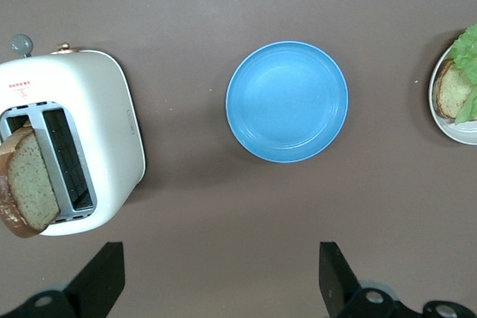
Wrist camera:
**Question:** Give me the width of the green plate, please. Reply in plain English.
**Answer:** I can't spot any green plate.

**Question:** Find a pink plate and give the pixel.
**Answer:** I can't spot any pink plate.

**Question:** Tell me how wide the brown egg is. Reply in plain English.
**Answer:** I don't see the brown egg anywhere in the frame.

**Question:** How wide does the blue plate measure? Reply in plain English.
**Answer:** I'd put it at 0.199 metres.

